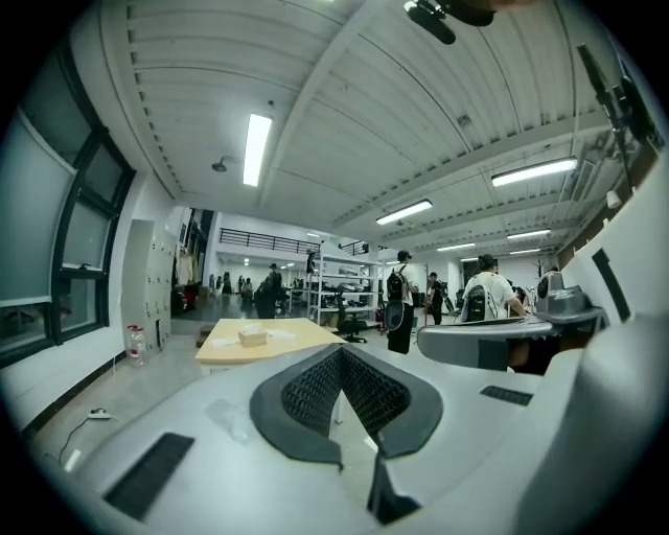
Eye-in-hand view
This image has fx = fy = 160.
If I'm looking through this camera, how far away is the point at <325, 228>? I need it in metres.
3.90

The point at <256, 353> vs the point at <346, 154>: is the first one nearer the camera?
yes

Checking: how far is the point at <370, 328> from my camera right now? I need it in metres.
4.02

